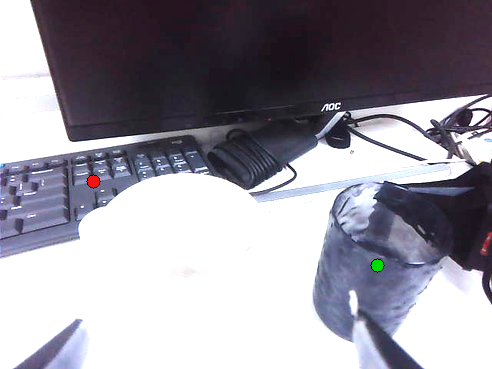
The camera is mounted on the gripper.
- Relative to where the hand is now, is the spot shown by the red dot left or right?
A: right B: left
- B
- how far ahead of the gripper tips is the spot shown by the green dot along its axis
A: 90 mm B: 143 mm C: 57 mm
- A
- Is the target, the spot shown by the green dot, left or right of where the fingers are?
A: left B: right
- B
